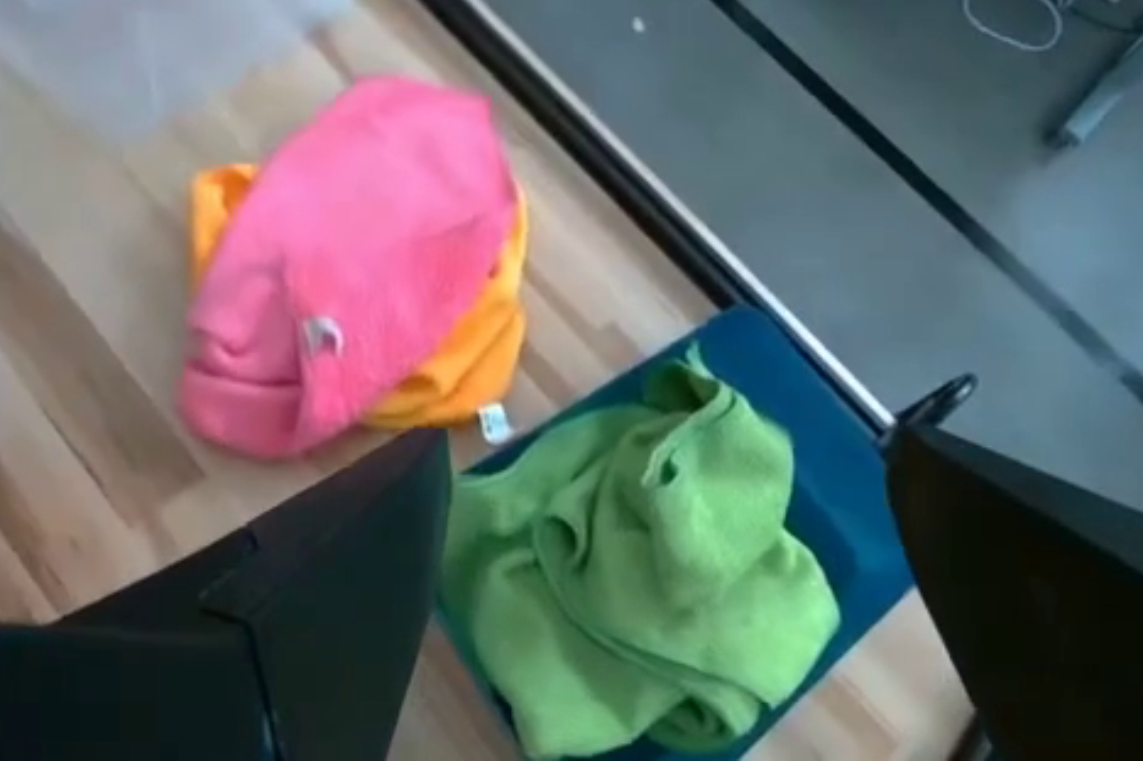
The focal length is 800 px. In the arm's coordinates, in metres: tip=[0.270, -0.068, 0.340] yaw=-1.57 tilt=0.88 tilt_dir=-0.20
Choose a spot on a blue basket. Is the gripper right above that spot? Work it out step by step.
Blue basket: at (848, 502)
Spot straight below the gripper: (478, 662)
Error right in the image ≈ 0.220 m
Error up in the image ≈ 0.098 m
Image right, in the arm's axes = (cos(yaw), sin(yaw)) = (cos(-1.57), sin(-1.57)) = (0.001, -1.000)
Image up, in the arm's axes = (-sin(yaw), cos(yaw)) = (1.000, 0.001)
Move = error right × image right + error up × image up = 0.220 × (0.001, -1.000) + 0.098 × (1.000, 0.001) = (0.098, -0.220) m
Goal = tip + move = (0.270, -0.068) + (0.098, -0.220) = (0.368, -0.288) m
Length of the move = √(0.098² + (-0.220)²) = 0.241 m
Lined up (within 0.02 m)? 0.241 ≥ 0.02, so no
